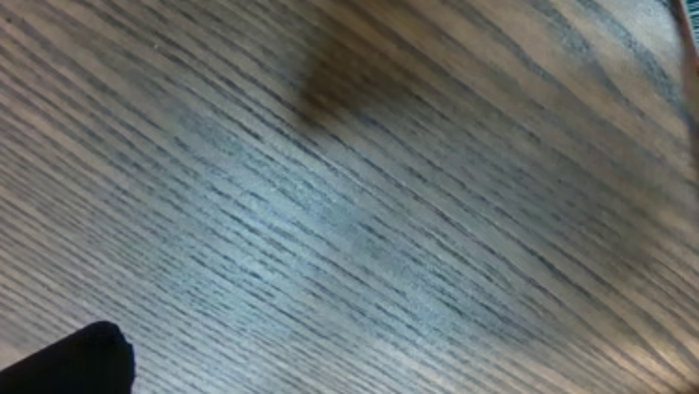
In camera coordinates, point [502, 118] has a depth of 4.6 inches.
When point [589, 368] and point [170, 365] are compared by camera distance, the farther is point [170, 365].
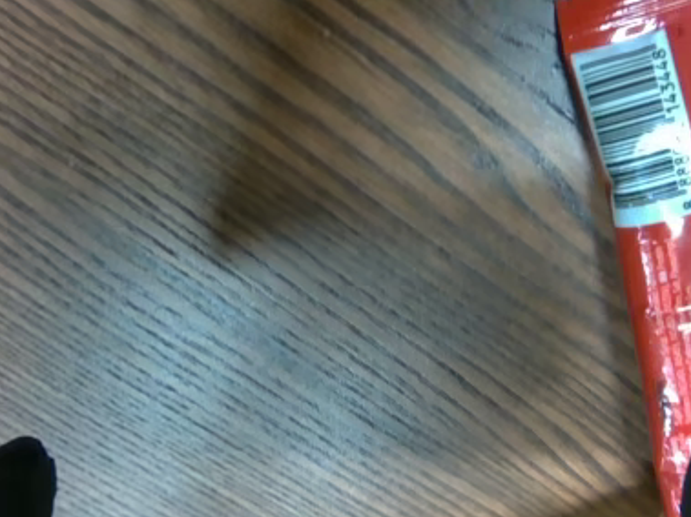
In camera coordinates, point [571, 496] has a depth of 5.6 inches.
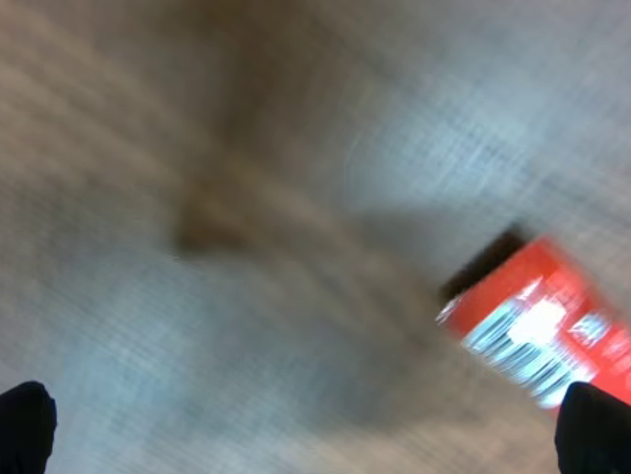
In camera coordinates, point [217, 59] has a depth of 4.6 inches.
